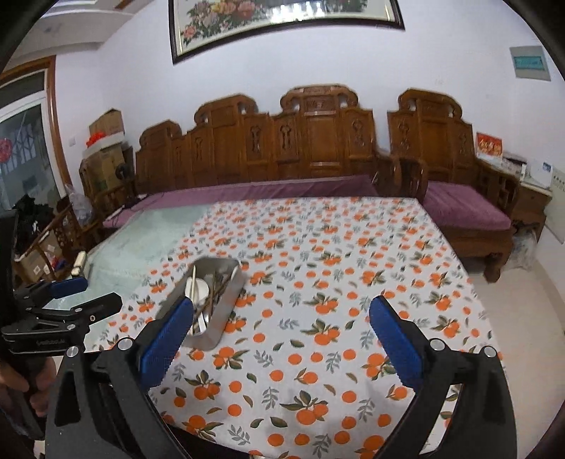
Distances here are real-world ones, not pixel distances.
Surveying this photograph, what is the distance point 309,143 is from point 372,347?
132.1 centimetres

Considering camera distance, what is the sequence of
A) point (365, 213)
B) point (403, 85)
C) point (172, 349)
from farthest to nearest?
point (403, 85) → point (365, 213) → point (172, 349)

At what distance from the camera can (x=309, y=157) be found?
4.506 ft

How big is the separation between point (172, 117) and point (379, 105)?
5.421 feet

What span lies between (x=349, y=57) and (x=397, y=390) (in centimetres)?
166.6

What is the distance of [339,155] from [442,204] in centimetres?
73.4

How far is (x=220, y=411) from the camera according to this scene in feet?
0.779

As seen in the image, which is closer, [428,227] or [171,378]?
[171,378]

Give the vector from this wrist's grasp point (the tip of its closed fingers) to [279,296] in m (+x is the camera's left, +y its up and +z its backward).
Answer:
(0.005, -0.083, -0.306)

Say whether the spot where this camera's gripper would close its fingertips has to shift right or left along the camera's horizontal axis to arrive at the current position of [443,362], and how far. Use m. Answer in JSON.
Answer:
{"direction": "right", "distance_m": 0.059}

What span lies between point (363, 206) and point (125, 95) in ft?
7.985

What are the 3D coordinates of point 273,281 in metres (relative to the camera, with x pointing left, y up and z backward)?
(0.017, -0.096, -0.475)

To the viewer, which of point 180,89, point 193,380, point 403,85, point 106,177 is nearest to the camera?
point 193,380

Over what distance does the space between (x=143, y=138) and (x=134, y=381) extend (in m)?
2.258

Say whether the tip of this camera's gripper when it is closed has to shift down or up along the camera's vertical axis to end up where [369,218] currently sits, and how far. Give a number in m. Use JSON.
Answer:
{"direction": "up", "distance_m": 0.101}

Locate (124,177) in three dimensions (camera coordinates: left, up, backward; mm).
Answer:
(1411, 545, -1535)

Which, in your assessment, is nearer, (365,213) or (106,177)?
(365,213)

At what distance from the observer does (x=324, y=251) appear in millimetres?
543

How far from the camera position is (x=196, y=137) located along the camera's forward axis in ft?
4.976

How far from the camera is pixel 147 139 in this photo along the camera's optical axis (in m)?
1.615

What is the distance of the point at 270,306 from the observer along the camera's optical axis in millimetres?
414

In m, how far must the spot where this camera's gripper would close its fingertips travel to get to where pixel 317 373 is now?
0.235

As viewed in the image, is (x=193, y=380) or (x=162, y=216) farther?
(x=162, y=216)

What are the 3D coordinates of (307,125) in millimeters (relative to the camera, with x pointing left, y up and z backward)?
(-174, 750, -1310)

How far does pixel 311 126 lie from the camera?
4.281 feet

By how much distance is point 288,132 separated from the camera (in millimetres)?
1354

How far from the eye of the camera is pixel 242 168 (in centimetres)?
150.6
